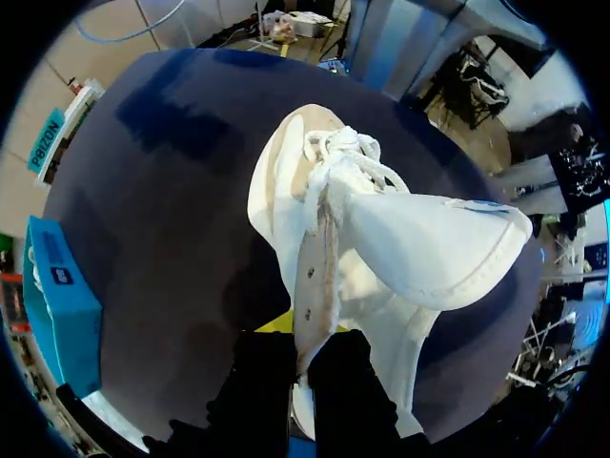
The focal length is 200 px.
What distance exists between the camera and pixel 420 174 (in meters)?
0.285

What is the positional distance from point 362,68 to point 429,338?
78.9 centimetres

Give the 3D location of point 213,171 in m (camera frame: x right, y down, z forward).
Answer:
(-0.136, -0.094, 0.272)

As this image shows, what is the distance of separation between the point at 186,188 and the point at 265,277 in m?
0.182

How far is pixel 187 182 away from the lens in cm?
26.9

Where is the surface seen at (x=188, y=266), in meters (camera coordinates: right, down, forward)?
(-0.163, 0.047, 0.250)

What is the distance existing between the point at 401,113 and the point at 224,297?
1.437 feet

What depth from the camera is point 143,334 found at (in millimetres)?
228

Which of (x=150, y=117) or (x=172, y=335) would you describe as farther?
(x=150, y=117)

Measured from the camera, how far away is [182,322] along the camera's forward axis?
9.32 inches

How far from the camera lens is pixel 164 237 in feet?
0.836

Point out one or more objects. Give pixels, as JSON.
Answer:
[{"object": "shoe", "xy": [381, 239]}]

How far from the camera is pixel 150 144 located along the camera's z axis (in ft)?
0.915

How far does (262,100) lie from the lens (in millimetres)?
296

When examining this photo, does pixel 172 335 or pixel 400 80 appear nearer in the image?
pixel 172 335

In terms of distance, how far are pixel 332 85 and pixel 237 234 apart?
322 mm

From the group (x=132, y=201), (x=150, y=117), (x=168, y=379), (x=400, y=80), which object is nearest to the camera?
(x=168, y=379)

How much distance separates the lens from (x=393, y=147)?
11.41 inches
